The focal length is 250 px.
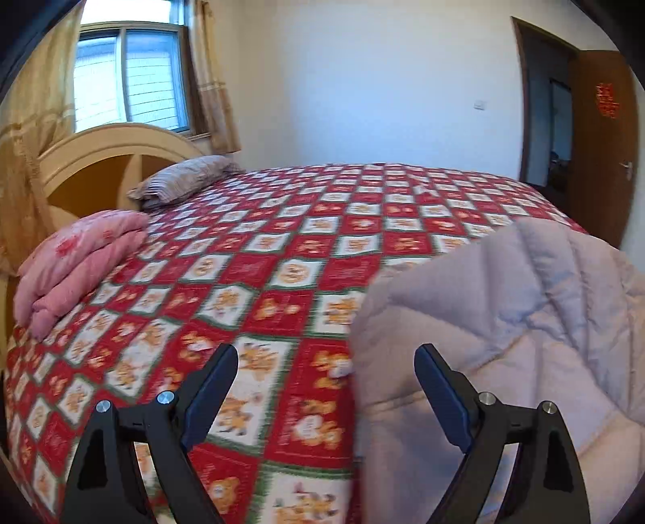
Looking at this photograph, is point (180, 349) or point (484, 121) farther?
point (484, 121)

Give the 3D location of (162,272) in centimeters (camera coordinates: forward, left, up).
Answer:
(48.1, 37.1, 1.3)

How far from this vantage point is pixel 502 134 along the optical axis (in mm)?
1415

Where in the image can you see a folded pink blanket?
[76, 262]

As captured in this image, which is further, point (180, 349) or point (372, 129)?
point (372, 129)

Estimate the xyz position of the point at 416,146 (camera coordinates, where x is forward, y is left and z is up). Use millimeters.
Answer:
(1693, -730, 1055)

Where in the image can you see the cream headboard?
(100, 161)

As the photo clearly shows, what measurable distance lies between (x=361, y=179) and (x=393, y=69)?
4.473ft

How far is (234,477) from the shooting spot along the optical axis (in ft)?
0.56

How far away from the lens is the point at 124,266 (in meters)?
0.53

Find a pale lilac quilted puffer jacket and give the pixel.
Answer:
(503, 322)

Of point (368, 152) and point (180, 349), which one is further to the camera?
point (368, 152)

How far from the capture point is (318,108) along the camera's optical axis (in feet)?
5.41

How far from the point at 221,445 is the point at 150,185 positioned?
3.843ft

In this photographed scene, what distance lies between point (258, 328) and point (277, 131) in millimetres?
1987

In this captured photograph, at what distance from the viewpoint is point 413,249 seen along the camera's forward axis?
444 millimetres

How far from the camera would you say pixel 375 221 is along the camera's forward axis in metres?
0.56

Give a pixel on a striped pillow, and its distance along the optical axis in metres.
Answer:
(181, 181), 0.956 metres

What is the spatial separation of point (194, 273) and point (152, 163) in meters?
1.11

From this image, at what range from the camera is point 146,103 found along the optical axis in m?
0.98

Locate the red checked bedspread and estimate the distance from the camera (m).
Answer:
(281, 250), 0.494 m

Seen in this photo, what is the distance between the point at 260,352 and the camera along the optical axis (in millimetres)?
301
